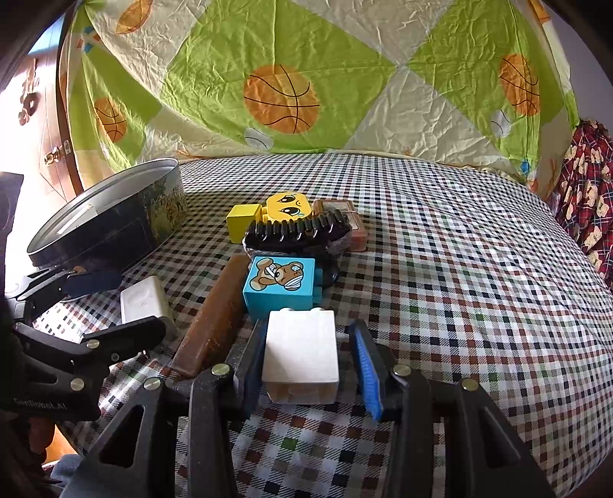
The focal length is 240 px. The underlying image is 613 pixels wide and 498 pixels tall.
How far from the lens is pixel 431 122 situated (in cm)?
36.9

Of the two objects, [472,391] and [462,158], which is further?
[462,158]

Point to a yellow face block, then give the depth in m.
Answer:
(287, 206), 0.202 m

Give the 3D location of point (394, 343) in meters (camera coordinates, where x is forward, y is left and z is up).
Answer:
(0.128, -0.051, -0.047)

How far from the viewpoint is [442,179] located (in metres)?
0.348

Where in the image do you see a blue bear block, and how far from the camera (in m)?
(279, 283), 0.127 m

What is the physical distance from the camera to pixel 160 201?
207mm

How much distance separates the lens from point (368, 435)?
87 mm

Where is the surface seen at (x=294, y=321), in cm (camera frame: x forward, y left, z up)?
(10.8, 0.7, -2.7)

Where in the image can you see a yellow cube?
(243, 221)

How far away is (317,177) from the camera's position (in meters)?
0.349

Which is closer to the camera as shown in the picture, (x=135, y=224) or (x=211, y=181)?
(x=135, y=224)

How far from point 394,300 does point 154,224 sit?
0.773ft

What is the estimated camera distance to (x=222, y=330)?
4.58 inches

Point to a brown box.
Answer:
[358, 237]

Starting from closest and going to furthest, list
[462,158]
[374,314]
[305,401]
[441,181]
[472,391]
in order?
[472,391], [305,401], [374,314], [441,181], [462,158]

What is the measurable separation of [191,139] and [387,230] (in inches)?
20.43

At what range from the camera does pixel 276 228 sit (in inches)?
6.06

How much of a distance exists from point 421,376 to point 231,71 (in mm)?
550

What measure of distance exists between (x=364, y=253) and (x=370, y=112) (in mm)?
354

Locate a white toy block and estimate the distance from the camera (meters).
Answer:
(300, 352), 0.096 meters

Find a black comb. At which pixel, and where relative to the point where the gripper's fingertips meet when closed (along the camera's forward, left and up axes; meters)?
(299, 230), offset (0.022, 0.007, 0.058)

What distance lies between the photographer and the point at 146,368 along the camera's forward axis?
111 millimetres
